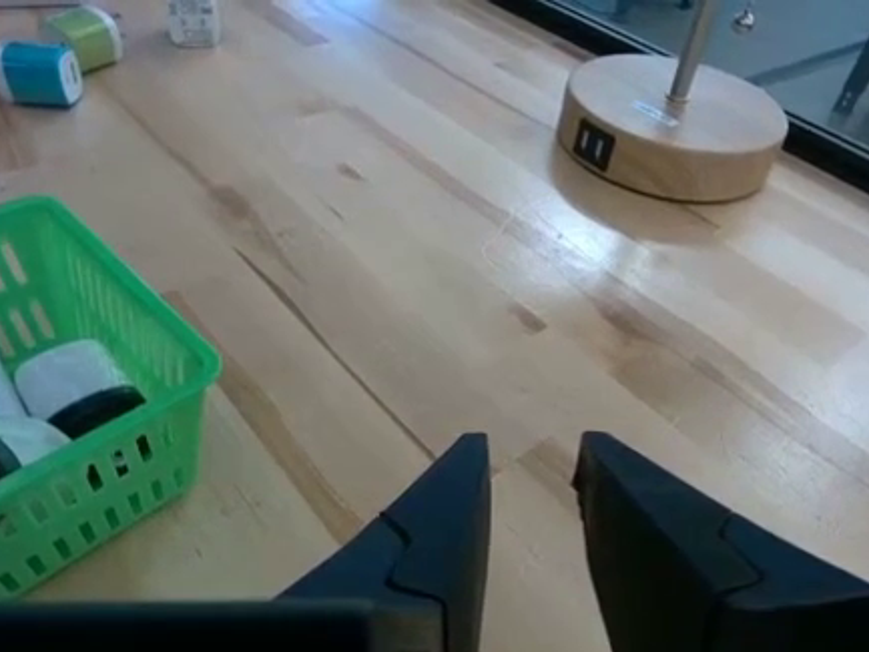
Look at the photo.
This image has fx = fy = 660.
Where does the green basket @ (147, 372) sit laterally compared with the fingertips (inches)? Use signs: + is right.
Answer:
-4.7
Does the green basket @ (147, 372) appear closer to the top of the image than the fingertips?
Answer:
yes
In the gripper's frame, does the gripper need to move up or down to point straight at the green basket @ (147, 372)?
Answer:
down
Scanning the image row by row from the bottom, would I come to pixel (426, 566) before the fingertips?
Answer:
yes
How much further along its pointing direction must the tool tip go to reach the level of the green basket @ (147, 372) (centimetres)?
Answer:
9.9
